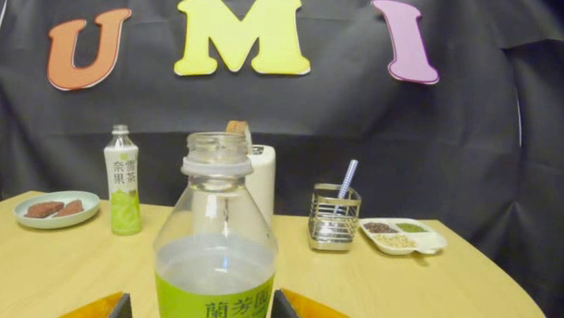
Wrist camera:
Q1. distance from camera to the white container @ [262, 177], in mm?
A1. 373 millimetres.

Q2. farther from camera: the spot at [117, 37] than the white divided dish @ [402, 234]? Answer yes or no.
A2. Yes.

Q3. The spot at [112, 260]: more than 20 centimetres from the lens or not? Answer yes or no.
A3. Yes.

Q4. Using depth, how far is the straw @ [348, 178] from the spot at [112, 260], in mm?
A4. 441 millimetres.

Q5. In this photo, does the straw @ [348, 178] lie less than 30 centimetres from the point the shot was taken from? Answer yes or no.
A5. No.

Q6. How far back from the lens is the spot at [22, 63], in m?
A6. 0.578 metres.

